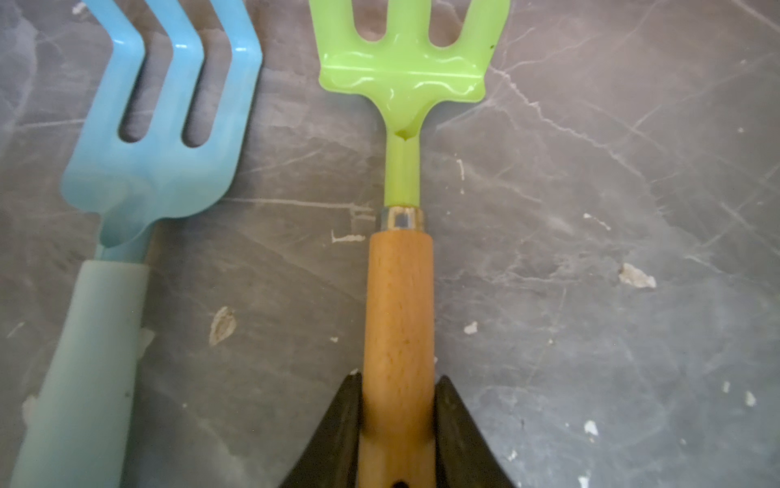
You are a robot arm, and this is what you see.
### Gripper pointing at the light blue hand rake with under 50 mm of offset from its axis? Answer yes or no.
No

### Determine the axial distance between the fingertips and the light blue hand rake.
About 43 mm

